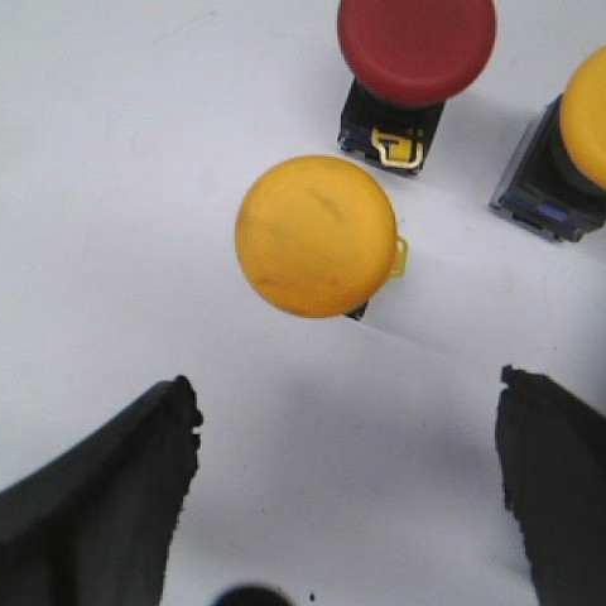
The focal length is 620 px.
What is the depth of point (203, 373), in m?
0.21
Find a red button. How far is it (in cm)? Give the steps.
Location: (415, 51)
Endpoints: (342, 53), (490, 53)
Span in pixels = 490 - 342 = 148 px
Actual span ≈ 3.5 cm
Depth = focal length * actual span / span in pixels = 620 * 3.5 / 148 = 14.7 cm
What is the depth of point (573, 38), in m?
0.23
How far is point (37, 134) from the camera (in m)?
0.22
